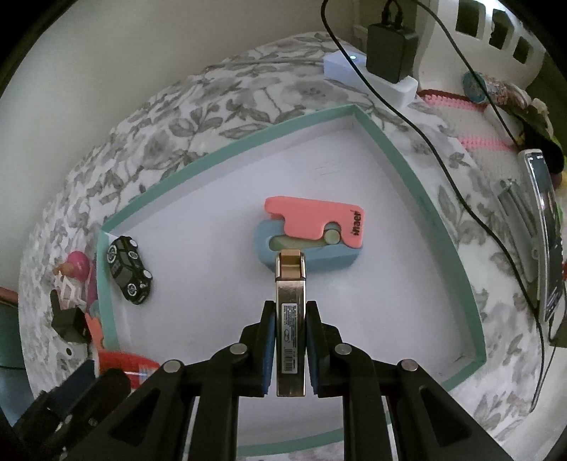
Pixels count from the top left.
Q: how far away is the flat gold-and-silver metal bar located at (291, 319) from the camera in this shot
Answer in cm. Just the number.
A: 10.3
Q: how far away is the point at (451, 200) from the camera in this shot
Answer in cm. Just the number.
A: 14.6
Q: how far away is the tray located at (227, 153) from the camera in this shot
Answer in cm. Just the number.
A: 16.6
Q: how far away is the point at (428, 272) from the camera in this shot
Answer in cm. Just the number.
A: 13.5
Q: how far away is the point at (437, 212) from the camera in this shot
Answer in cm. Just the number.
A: 11.8
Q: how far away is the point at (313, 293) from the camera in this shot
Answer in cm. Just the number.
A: 14.6
